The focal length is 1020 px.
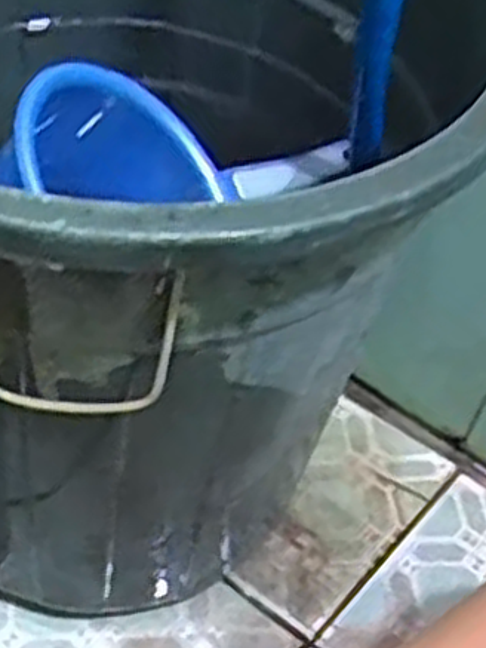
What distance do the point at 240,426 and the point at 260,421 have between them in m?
0.013

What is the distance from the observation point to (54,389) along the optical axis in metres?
0.460

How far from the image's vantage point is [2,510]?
23.86 inches

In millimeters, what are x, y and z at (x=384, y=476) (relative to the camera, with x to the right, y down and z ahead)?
(107, 118, 786)

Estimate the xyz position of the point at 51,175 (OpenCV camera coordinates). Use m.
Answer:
(-0.099, -0.075, 0.536)

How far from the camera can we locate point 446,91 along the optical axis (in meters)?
0.592

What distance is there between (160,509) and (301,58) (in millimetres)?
302

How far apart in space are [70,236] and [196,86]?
38.1 cm

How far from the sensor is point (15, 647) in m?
0.640

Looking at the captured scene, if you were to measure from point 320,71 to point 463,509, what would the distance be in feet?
1.074

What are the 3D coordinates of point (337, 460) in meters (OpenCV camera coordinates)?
(0.072, 0.106, 0.789)

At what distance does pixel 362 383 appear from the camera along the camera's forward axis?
0.836 metres

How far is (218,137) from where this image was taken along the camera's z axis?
734 mm

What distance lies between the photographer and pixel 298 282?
0.442m

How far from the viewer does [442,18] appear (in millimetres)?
597

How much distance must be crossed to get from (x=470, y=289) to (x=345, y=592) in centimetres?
22.9

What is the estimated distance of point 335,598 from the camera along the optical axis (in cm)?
70.3
